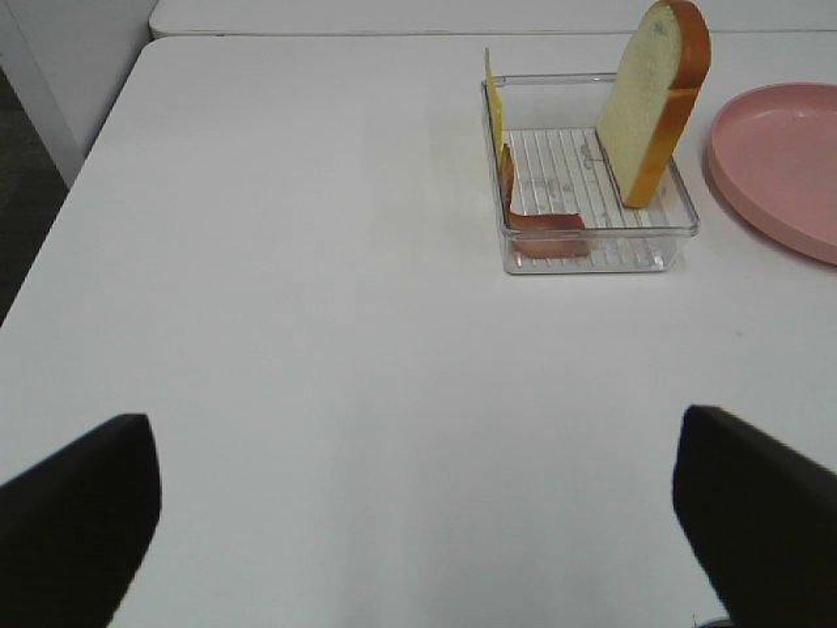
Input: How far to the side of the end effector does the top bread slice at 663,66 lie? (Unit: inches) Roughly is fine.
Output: Right by 7 inches.
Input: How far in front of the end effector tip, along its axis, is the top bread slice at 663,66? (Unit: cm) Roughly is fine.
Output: 37 centimeters.
